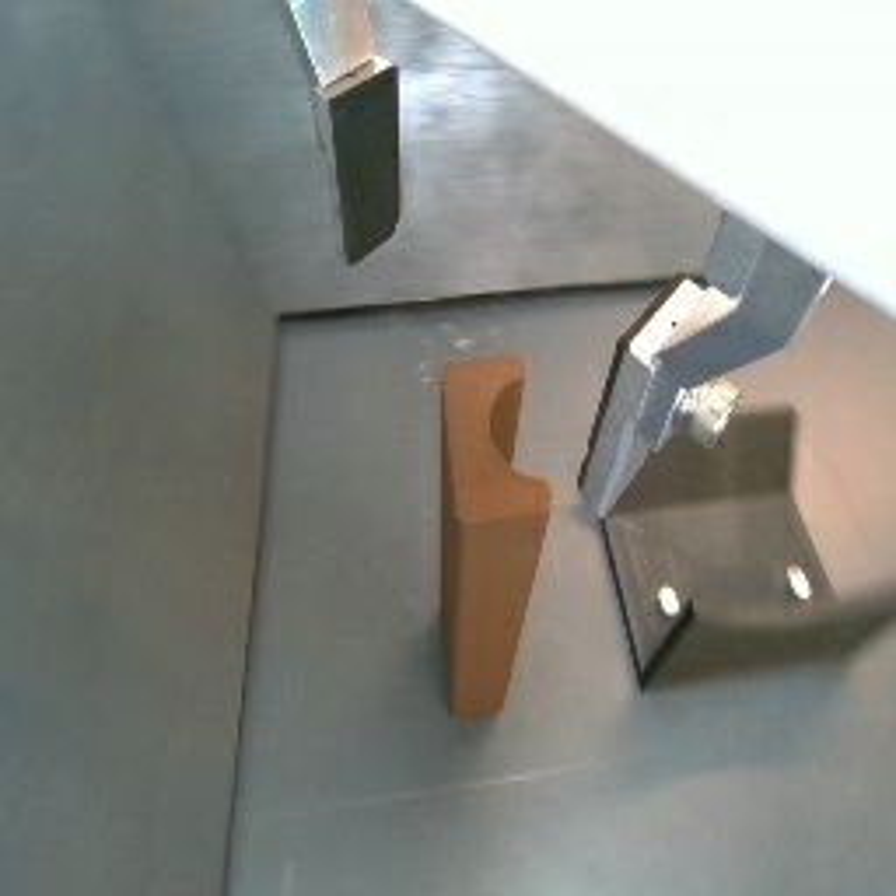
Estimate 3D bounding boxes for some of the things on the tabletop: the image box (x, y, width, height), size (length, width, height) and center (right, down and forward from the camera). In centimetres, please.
orange wooden block: [441, 354, 109, 364], [4.8, 3.0, 15.0], [1.2, 4.2, 23.3] cm

